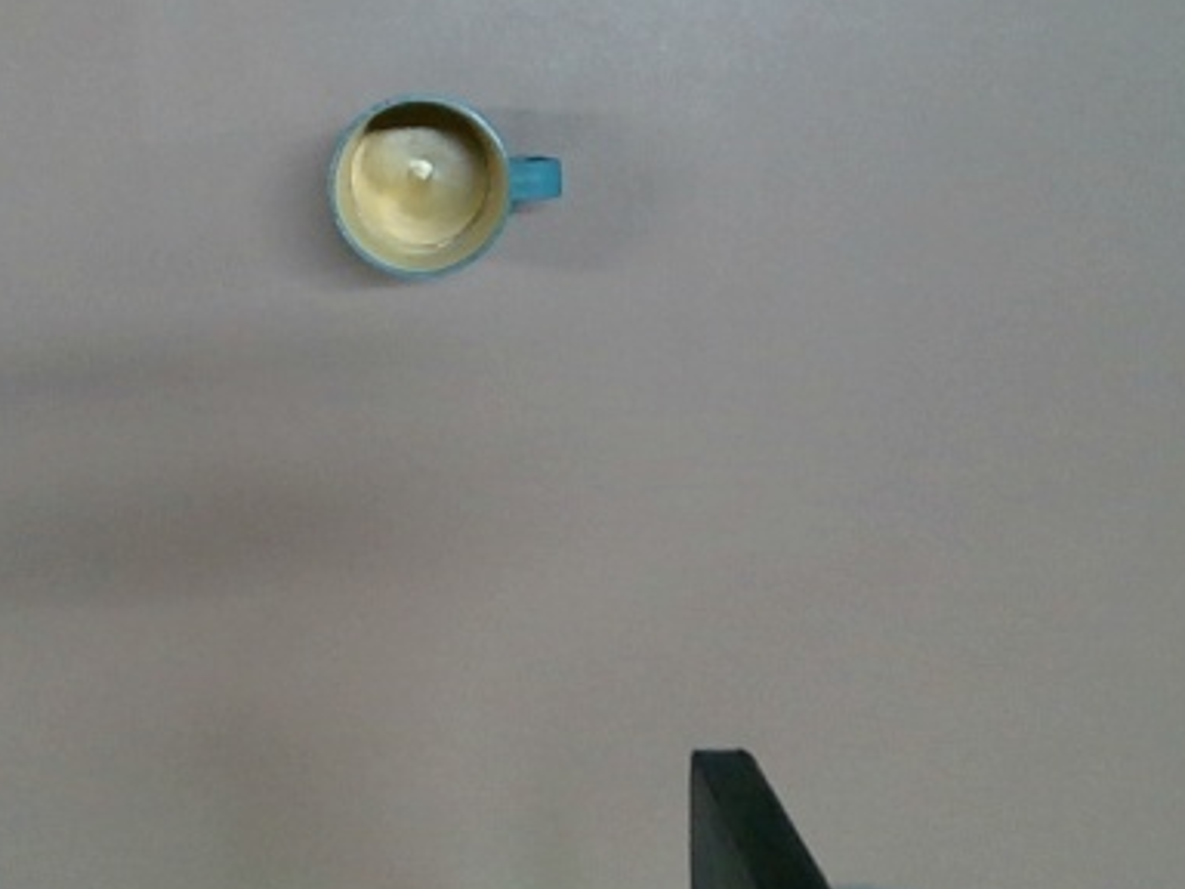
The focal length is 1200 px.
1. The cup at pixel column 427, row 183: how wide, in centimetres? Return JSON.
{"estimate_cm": 9.0}
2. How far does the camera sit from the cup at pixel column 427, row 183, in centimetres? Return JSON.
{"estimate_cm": 62.0}
